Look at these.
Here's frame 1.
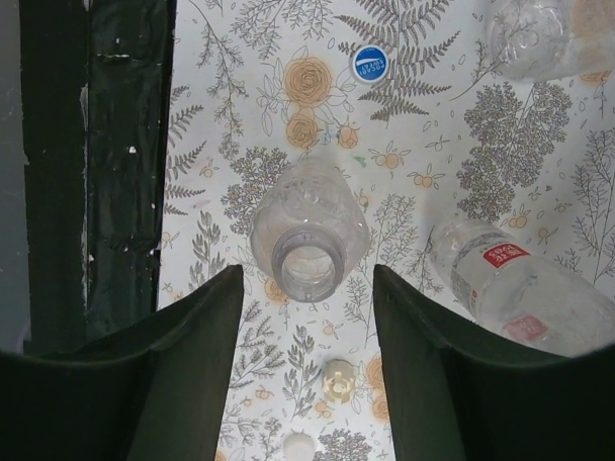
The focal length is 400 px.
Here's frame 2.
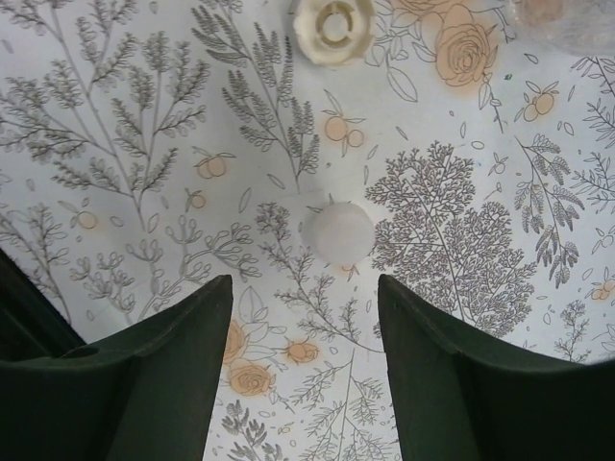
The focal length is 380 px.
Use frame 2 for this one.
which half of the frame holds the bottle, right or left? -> right
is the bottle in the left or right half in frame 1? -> right
